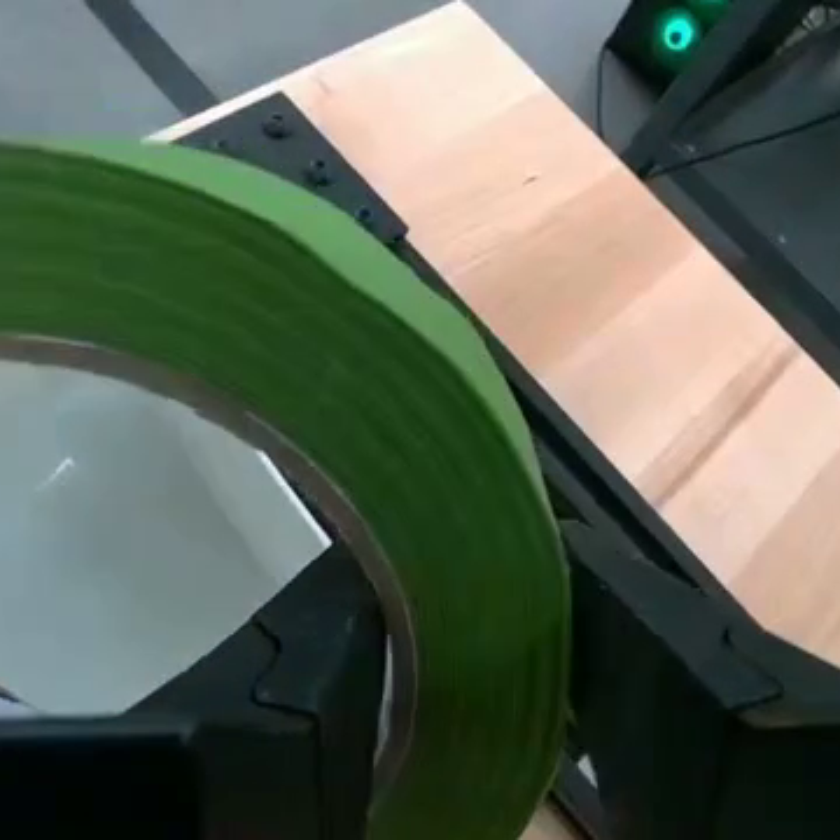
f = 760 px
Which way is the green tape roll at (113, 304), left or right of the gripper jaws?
Looks like left.
